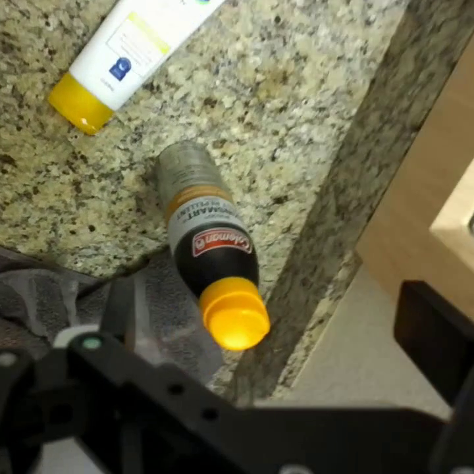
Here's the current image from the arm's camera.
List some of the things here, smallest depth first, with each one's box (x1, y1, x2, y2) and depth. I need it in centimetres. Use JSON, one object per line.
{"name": "insect repellent bottle", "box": [157, 142, 270, 351], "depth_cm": 26.7}
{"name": "white lotion tube", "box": [49, 0, 224, 134], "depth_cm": 32.0}

